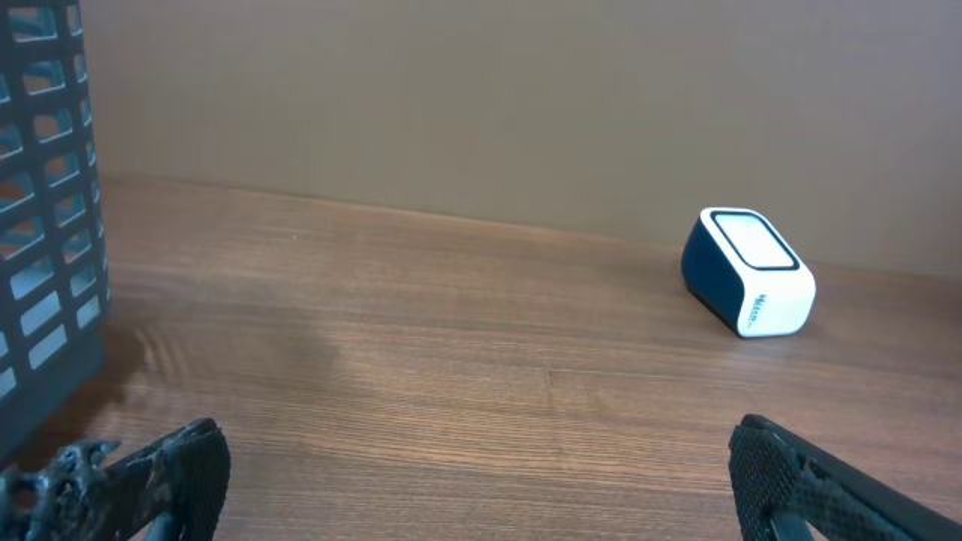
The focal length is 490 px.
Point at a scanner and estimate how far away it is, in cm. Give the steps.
Location: (747, 271)
Edge pixels: (694, 224), (803, 325)
Span in pixels = sqrt((803 - 694)^2 + (325 - 224)^2) = 149 px
Physical span: about 14.3 cm
Distance from the camera = focal length * physical span / span in pixels = 490 * 14.3 / 149 = 47.0 cm
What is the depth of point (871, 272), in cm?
66.0
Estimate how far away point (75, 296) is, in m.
0.279
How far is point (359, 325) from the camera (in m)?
0.400
